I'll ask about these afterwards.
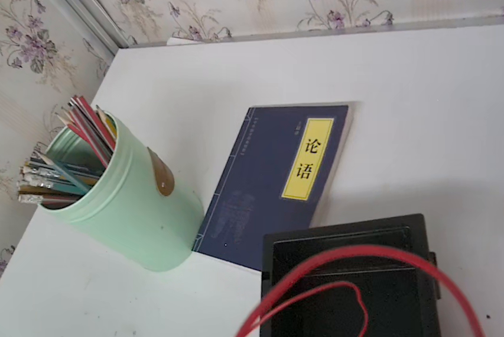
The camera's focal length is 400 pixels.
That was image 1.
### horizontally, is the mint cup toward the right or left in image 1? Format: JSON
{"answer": "left"}

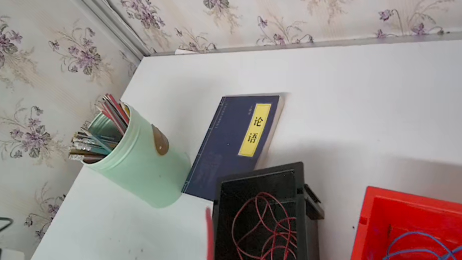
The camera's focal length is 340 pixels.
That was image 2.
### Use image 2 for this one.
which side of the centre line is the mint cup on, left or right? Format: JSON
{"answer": "left"}

